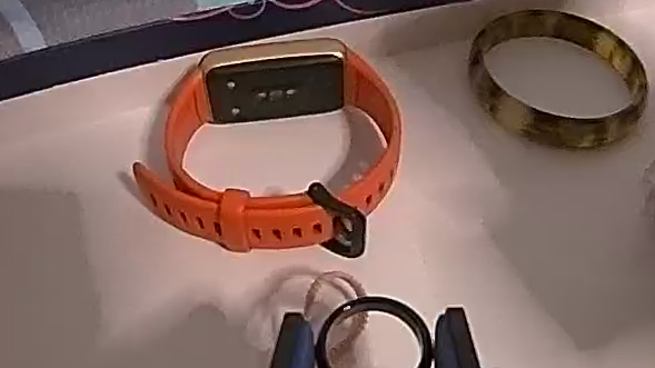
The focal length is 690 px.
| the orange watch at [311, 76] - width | 6.7 centimetres. |
